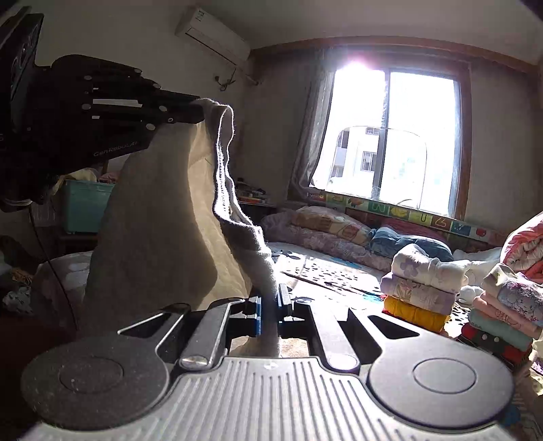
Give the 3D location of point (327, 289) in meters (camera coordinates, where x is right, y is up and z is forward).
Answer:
(0.226, -0.230, 0.933)

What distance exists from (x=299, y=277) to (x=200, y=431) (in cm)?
101.0

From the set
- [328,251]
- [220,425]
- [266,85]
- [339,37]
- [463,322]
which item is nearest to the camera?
[220,425]

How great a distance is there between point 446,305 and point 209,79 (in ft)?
8.611

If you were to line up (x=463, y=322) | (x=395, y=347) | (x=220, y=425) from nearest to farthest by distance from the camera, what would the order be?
(x=220, y=425) → (x=395, y=347) → (x=463, y=322)

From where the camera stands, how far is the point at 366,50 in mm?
1858

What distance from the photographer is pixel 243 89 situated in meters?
2.565

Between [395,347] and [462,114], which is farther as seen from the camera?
[462,114]

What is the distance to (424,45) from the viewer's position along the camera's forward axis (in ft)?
4.763

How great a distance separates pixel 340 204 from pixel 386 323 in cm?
205.4

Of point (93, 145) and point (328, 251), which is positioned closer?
point (93, 145)

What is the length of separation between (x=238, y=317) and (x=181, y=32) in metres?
2.572

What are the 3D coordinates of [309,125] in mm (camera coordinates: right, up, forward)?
(359, 917, 2081)

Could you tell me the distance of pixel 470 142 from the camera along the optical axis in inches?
57.47

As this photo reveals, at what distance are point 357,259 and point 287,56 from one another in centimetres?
228.1

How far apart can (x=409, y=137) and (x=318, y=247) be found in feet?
4.197

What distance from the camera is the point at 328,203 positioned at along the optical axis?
82.34 inches

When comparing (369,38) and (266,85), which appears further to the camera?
(266,85)

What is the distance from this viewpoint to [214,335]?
7.5 cm

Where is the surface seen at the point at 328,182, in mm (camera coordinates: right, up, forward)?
(530, 414, 2179)

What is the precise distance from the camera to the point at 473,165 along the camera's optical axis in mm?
1466

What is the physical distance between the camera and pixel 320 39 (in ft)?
6.531

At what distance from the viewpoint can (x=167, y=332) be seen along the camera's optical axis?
0.072 m
